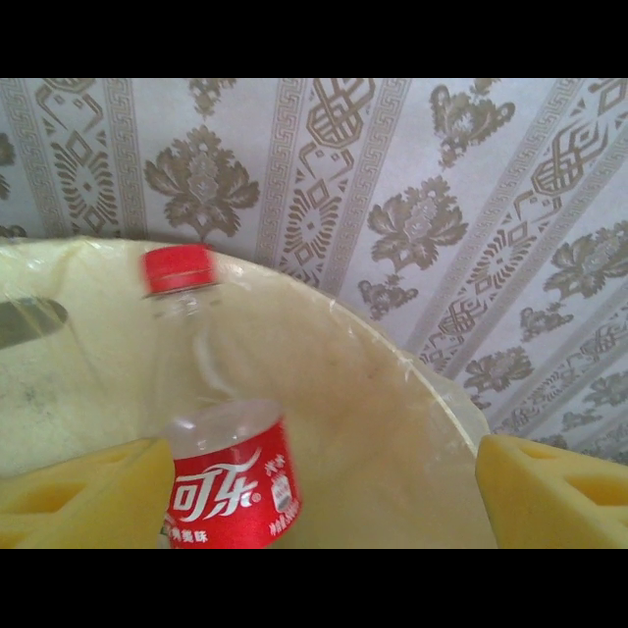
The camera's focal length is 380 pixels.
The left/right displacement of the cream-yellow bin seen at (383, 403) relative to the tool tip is 2.7 cm right.
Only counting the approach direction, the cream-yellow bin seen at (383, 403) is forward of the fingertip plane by 6.7 cm.
